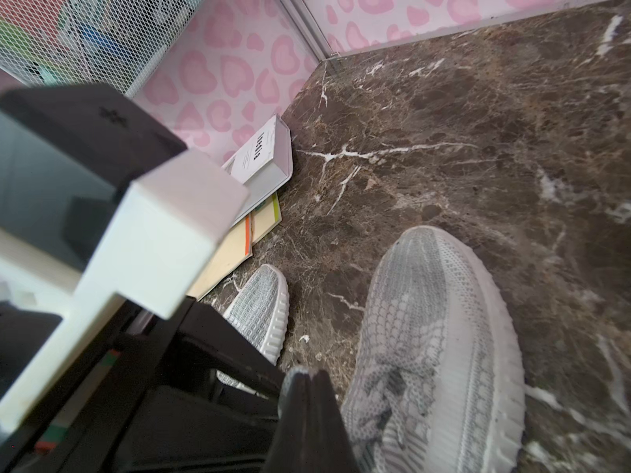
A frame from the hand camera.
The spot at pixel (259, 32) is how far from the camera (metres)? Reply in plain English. From where the picture was taken, the spot at pixel (259, 32) is about 0.554 metres away.
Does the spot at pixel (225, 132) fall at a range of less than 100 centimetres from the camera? yes
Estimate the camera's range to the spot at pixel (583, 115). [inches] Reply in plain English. The spot at pixel (583, 115) sits 8.0 inches from the camera.
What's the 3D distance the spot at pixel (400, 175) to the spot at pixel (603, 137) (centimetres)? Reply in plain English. From the spot at pixel (400, 175) to the spot at pixel (603, 137) it is 14.6 centimetres.
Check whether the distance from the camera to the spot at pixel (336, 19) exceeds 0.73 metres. no
